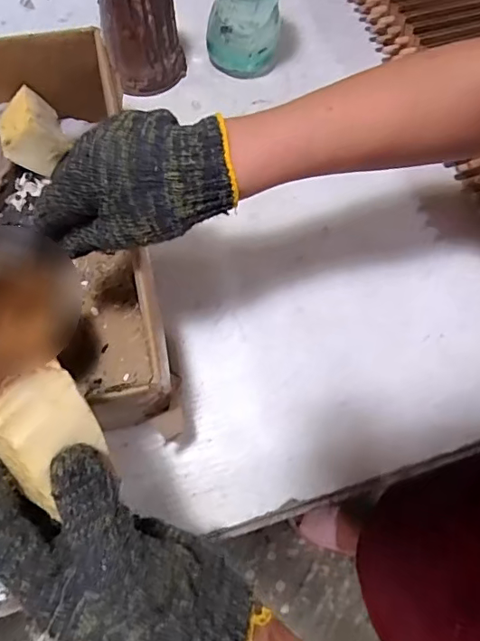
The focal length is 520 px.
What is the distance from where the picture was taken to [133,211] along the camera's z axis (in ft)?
0.936

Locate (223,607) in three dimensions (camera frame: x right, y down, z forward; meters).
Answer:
(-0.009, 0.136, 0.272)

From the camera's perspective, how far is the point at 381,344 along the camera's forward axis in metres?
0.481

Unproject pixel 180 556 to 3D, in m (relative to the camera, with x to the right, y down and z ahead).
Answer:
(-0.030, 0.113, 0.271)

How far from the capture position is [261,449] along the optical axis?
17.53 inches

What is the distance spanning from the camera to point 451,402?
472 mm

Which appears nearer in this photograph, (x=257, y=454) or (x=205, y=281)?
(x=257, y=454)

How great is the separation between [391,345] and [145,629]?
1.035 ft

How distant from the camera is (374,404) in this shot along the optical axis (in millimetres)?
466

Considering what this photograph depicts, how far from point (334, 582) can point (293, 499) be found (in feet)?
2.973

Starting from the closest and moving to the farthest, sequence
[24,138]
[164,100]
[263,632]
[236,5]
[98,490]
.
[98,490] < [263,632] < [24,138] < [236,5] < [164,100]

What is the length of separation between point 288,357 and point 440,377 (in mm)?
135

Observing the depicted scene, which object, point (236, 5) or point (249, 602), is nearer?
point (249, 602)

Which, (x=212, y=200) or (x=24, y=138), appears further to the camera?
(x=24, y=138)

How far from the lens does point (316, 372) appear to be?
47.0 centimetres

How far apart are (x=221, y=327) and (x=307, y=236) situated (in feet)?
0.411

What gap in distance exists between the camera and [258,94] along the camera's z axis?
544mm

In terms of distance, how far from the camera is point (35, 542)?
0.877ft

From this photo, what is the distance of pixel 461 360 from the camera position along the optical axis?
0.482 meters

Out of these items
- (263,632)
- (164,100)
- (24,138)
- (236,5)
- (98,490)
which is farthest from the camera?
(164,100)

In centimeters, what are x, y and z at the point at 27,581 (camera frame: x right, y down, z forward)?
(-10.0, 12.0, 25.8)

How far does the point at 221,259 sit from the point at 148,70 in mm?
217
